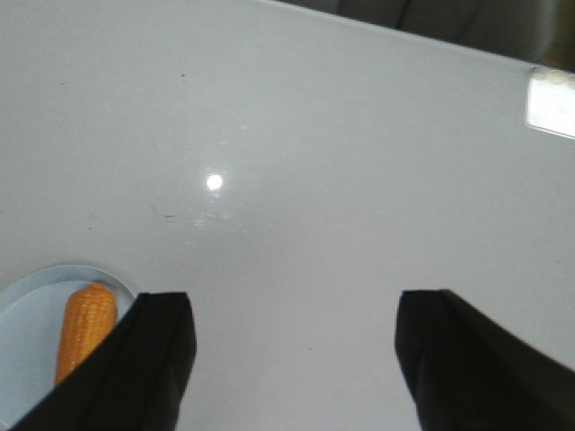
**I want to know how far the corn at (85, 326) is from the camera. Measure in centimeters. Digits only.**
44.7

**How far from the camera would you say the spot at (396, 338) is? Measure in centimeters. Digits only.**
10.8

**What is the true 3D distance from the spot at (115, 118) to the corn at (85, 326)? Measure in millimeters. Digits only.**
285

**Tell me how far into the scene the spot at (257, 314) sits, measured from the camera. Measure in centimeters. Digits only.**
50.3

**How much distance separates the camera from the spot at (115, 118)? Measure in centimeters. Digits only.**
60.0

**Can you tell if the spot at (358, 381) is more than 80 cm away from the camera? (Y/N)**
N

